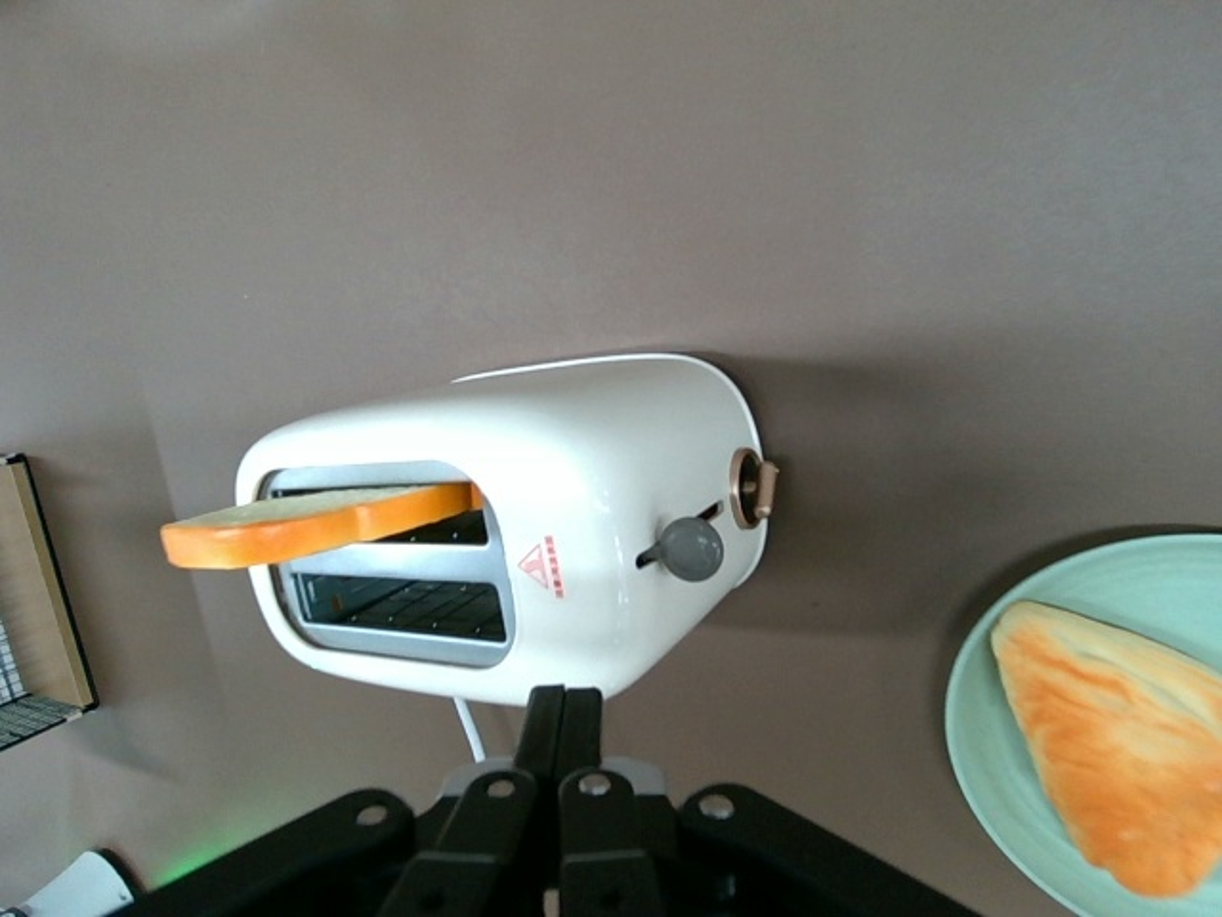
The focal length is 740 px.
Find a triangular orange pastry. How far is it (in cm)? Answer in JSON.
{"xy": [1117, 715], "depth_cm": 29.3}
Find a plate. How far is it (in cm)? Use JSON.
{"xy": [1156, 587], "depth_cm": 30.8}
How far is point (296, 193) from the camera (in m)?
0.517
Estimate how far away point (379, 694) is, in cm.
59.3
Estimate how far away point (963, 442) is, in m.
0.341
